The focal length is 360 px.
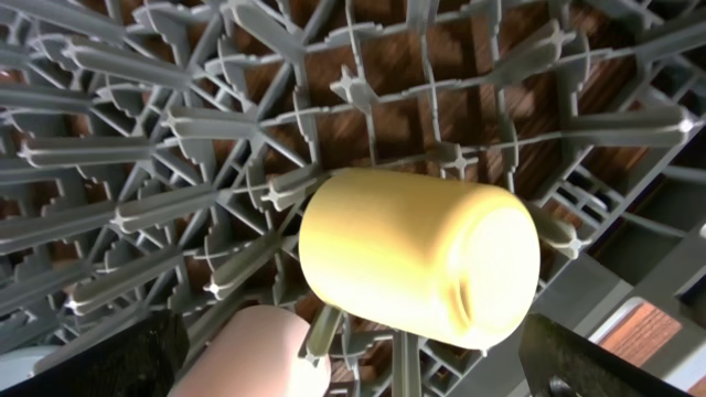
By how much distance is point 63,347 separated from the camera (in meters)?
0.20

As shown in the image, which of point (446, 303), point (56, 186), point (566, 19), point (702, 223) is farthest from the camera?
point (56, 186)

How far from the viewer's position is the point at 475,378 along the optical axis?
22.0 cm

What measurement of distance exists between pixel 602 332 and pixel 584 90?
0.430ft

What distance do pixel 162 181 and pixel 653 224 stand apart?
283mm

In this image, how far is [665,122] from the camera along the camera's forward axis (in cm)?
12.2

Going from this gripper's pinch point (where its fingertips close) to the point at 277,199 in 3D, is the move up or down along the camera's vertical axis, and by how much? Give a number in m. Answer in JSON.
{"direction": "up", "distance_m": 0.034}

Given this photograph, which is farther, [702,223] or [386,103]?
[386,103]

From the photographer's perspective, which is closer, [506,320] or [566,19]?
[506,320]

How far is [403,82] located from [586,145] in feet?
0.35

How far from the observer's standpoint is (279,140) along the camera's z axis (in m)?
0.22

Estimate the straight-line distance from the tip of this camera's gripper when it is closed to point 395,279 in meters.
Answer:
0.03

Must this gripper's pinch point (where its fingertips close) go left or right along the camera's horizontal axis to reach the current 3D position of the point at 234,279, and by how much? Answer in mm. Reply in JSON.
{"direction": "left", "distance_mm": 52}

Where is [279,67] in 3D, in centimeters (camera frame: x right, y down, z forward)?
(-4.3, -8.0, 22.0)

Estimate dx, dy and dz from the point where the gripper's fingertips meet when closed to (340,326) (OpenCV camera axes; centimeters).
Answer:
(-0.6, 4.8, 13.5)

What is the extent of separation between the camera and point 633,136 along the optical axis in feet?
0.46

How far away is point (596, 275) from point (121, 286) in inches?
9.87

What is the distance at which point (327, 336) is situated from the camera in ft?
0.53

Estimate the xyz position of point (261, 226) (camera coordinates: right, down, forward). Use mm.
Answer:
(-56, 19, 231)

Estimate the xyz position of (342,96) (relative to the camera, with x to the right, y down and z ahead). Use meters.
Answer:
(-0.003, -0.041, 0.144)

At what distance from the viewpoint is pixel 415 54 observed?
8.50 inches

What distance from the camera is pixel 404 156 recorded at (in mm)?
227

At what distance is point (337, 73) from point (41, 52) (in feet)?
0.65

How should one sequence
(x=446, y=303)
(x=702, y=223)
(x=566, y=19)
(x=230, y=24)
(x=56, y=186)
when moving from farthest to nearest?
1. (x=56, y=186)
2. (x=230, y=24)
3. (x=566, y=19)
4. (x=702, y=223)
5. (x=446, y=303)

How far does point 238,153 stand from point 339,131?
65 millimetres

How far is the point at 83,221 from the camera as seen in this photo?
0.709 ft
